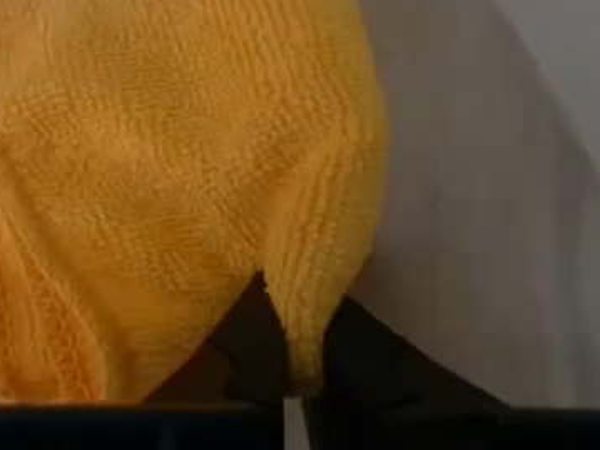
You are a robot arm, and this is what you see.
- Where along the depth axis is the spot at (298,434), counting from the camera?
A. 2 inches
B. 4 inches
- B
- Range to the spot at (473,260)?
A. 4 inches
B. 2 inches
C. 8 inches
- A
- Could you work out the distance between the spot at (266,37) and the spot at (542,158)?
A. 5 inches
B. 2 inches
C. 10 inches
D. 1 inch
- B
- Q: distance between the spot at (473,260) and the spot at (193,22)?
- 3 inches
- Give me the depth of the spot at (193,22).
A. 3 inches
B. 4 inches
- B
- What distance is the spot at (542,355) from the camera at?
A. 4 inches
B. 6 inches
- A
